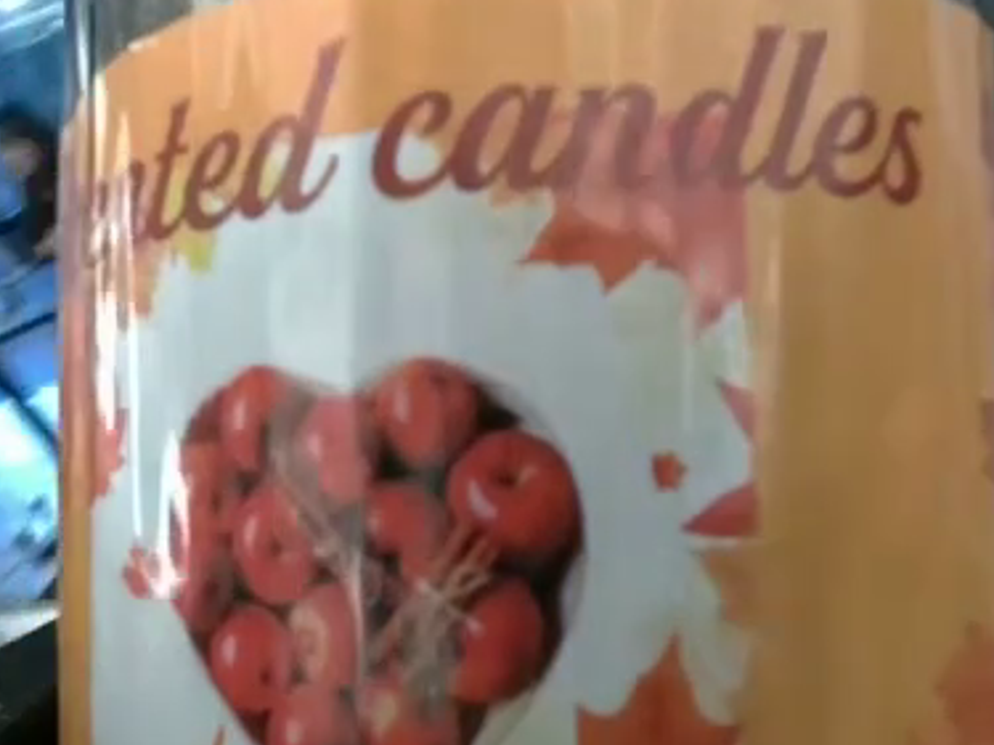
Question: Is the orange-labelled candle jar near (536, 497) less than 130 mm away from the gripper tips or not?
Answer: yep

